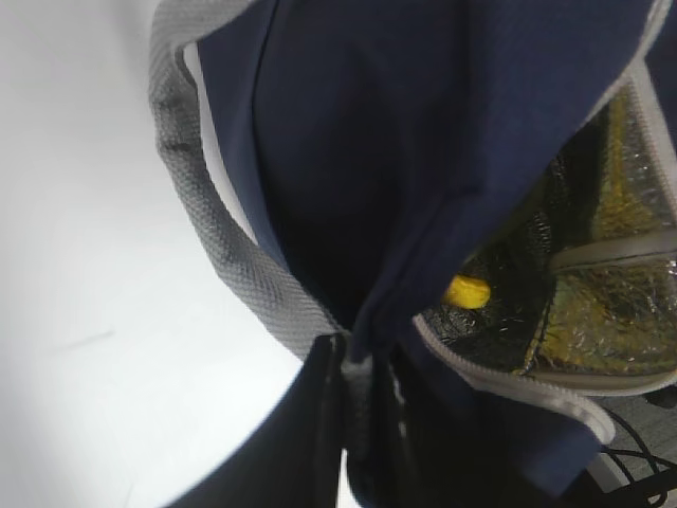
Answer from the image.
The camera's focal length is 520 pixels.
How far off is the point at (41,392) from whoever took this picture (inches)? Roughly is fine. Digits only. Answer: 13
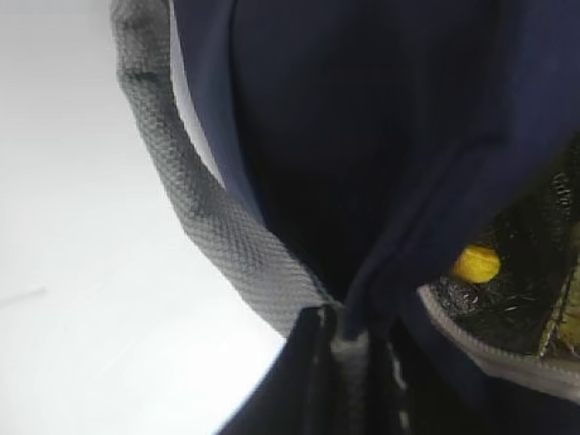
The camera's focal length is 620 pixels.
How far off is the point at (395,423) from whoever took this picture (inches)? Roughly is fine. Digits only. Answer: 3
